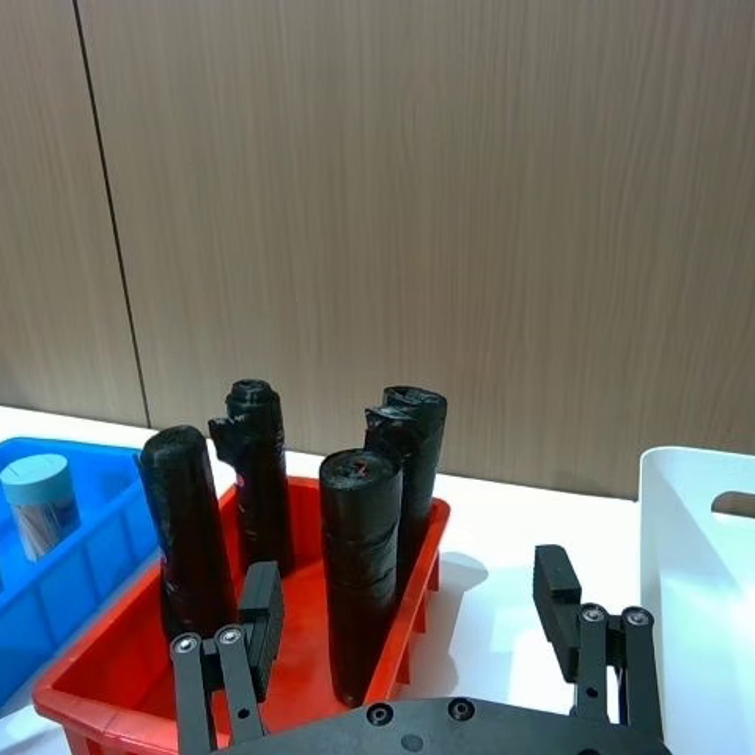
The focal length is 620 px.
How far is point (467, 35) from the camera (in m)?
0.508
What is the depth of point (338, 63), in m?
0.548
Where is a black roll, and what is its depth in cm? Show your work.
Position in the image: (198, 601)
Endpoints: (157, 537), (221, 527)
Size in the image = √((221 - 157)² + (537 - 527)²) = 65 px
Physical size ≈ 3.8 cm
Distance from the camera = focal length × physical size / size in the image = 620 × 3.8 / 65 = 36.2 cm
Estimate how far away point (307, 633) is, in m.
0.446
